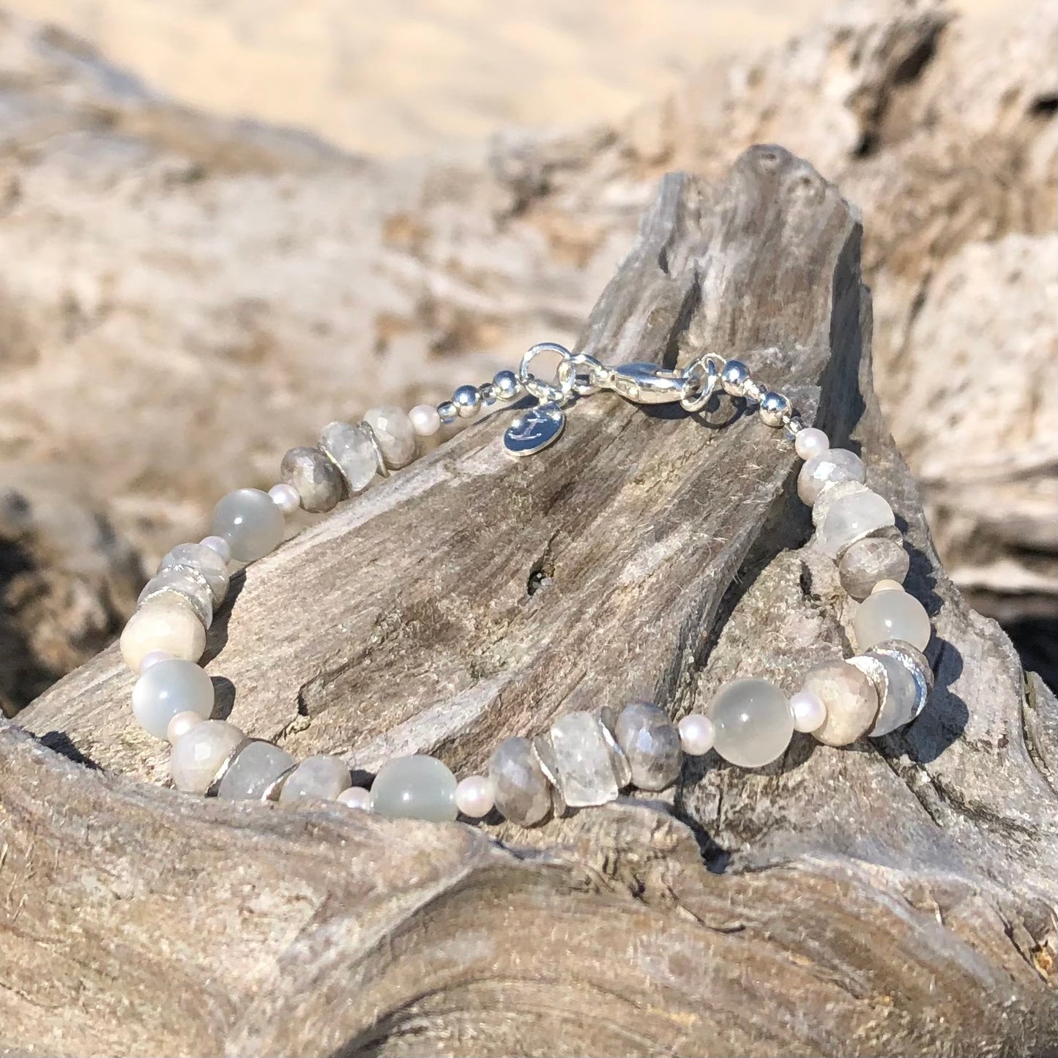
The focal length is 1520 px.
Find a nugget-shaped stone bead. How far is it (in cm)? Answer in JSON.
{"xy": [520, 782], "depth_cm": 12.1}
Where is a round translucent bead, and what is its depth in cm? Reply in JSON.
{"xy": [751, 723], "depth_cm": 12.6}
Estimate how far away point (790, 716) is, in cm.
12.8
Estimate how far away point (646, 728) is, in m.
0.123
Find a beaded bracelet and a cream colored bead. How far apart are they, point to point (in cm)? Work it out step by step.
Beaded bracelet: at (572, 736), depth ~ 12.4 cm
Cream colored bead: at (163, 630), depth ~ 13.8 cm
Difference in the image plane ~ 3.8 cm
Depth difference = 13.8 - 12.4 = 1.4 cm
Total distance = sqrt(difference in the image plane**2 + depth difference**2) = sqrt(3.8**2 + 1.4**2) = 4.0 cm
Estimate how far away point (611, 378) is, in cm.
15.4
